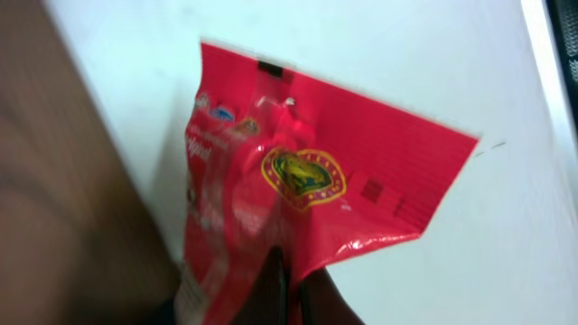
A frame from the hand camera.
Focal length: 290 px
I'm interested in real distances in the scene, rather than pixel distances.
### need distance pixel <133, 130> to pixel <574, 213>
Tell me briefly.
Pixel <133, 130> and pixel <574, 213> are 454 mm apart.

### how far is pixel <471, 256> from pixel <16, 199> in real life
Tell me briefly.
distance from pixel <16, 199> to pixel <471, 256> is roughly 378 mm

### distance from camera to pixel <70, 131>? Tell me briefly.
From the lens, pixel <70, 131> is about 263 mm away.

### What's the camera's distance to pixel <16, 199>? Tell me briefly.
The scene depth at pixel <16, 199> is 215 mm.

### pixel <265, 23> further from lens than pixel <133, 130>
No.

